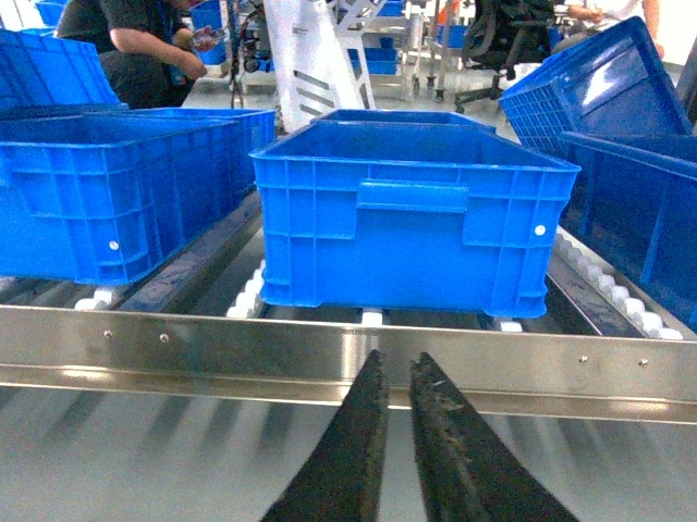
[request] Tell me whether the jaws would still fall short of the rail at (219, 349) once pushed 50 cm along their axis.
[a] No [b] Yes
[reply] [a]
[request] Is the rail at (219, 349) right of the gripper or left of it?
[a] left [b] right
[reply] [a]
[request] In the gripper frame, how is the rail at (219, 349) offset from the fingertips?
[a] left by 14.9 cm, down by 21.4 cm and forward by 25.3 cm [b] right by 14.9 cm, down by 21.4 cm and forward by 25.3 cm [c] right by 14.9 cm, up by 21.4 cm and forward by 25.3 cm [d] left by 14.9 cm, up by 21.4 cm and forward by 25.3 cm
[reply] [a]
